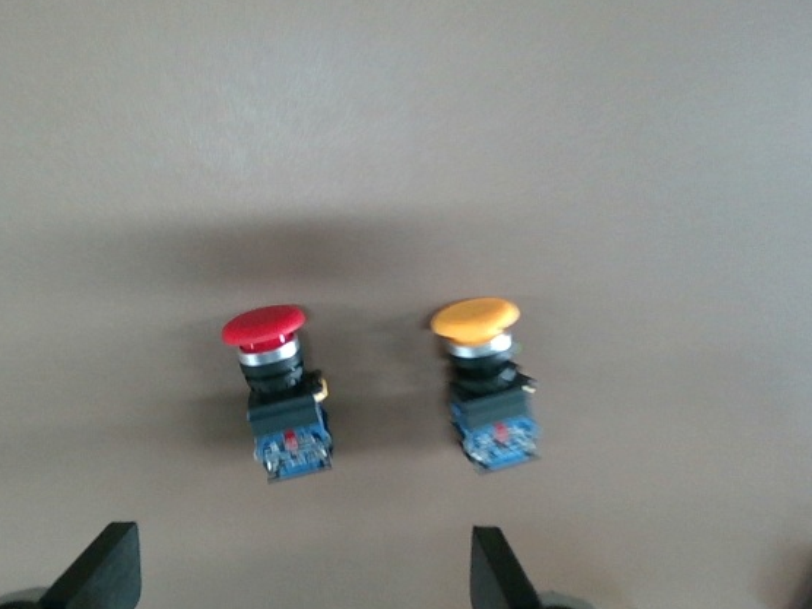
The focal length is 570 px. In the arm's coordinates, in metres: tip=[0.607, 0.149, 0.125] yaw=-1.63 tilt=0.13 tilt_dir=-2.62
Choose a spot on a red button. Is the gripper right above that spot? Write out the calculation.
Red button: at (275, 392)
Spot straight below the gripper: (307, 415)
Gap right in the picture ≈ -0.015 m
Gap up in the picture ≈ 0.010 m
Picture right, in the arm's axes = (cos(yaw), sin(yaw)) = (cos(-1.63), sin(-1.63)) = (-0.059, -0.998)
Picture up, in the arm's axes = (-sin(yaw), cos(yaw)) = (0.998, -0.059)
Move = gap right * picture right + gap up * picture up = -0.015 * (-0.059, -0.998) + 0.010 * (0.998, -0.059) = (0.011, 0.014) m
Goal = tip + move = (0.607, 0.149) + (0.011, 0.014) = (0.618, 0.163) m
Distance to move = sqrt(0.011^2 + 0.014^2) = 0.018 m
Lined up (within 0.02 m)? 0.018 < 0.02, so yes
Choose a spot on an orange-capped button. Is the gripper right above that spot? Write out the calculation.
Orange-capped button: at (488, 384)
Spot straight below the gripper: (307, 415)
Gap right in the picture ≈ 0.086 m
Gap up in the picture ≈ 0.011 m
Picture right, in the arm's axes = (cos(yaw), sin(yaw)) = (cos(-1.63), sin(-1.63)) = (-0.059, -0.998)
Picture up, in the arm's axes = (-sin(yaw), cos(yaw)) = (0.998, -0.059)
Move = gap right * picture right + gap up * picture up = 0.086 * (-0.059, -0.998) + 0.011 * (0.998, -0.059) = (0.006, -0.086) m
Goal = tip + move = (0.607, 0.149) + (0.006, -0.086) = (0.613, 0.063) m
Distance to move = sqrt(0.006^2 + (-0.086)^2) = 0.086 m
Lined up (within 0.02 m)? 0.086 >= 0.02, so no
